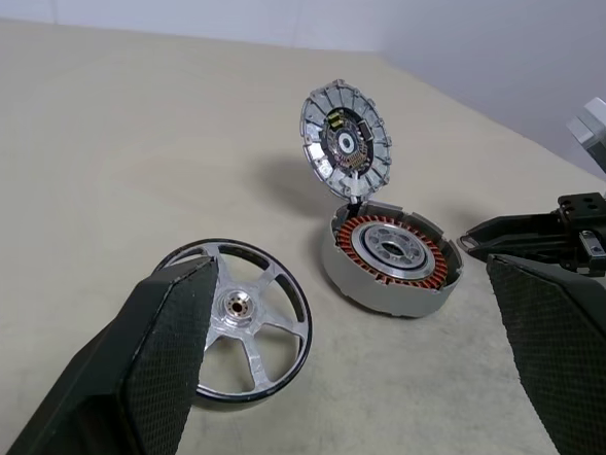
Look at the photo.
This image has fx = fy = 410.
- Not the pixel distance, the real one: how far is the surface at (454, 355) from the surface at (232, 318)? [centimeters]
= 12.4
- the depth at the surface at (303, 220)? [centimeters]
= 28.7
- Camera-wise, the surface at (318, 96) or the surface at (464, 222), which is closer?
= surface at (318, 96)
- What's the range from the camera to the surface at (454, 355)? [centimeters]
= 22.2
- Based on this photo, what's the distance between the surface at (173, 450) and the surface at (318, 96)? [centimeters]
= 24.5
